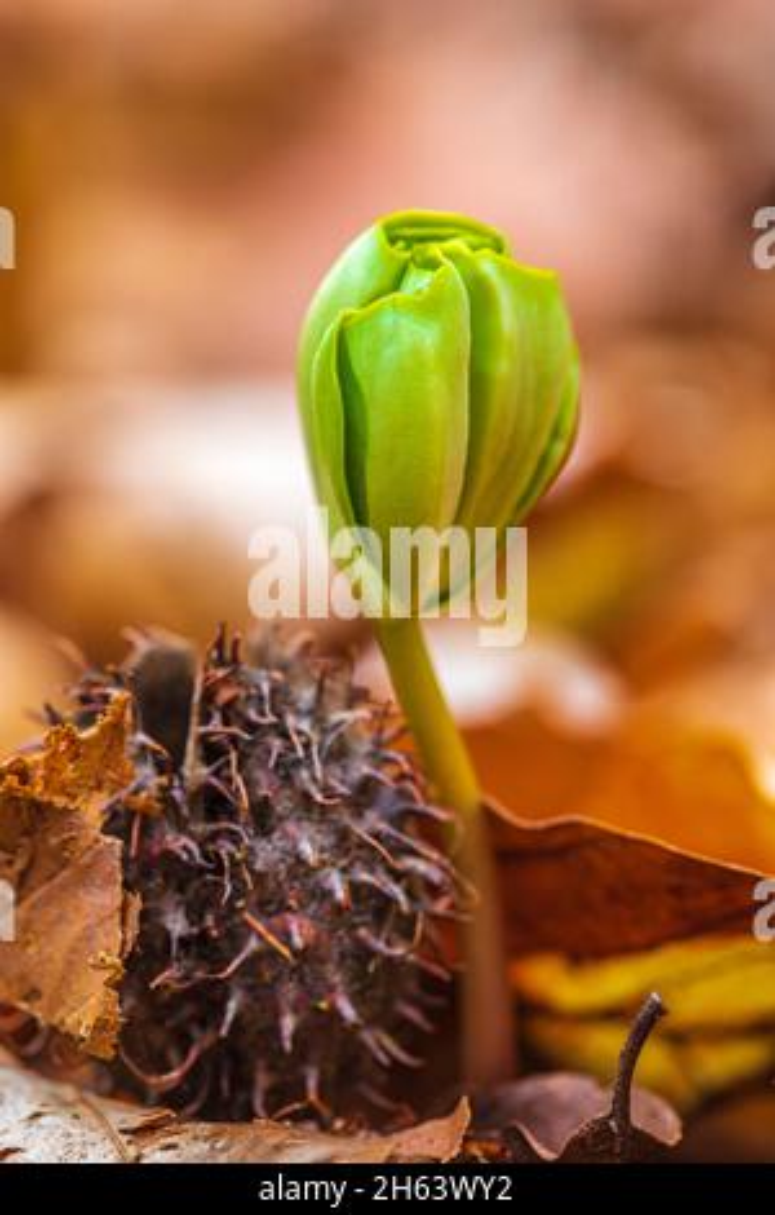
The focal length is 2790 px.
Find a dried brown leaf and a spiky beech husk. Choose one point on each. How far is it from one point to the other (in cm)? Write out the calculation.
Dried brown leaf: pixel (610, 887), depth: about 14.7 cm
Spiky beech husk: pixel (269, 882), depth: about 13.5 cm
Offset across the image: about 1.7 cm
Depth offset = 14.7 - 13.5 = 1.2 cm
Straight-line distance = sqrt(offset across the image^2 + depth offset^2) = sqrt(1.7^2 + 1.2^2) = 2.1 cm
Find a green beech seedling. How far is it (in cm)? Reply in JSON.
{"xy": [437, 453], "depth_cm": 13.1}
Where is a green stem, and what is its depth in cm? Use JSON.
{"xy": [471, 849], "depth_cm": 14.4}
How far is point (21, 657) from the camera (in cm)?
18.1
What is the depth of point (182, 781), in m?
0.14
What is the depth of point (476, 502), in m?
0.14
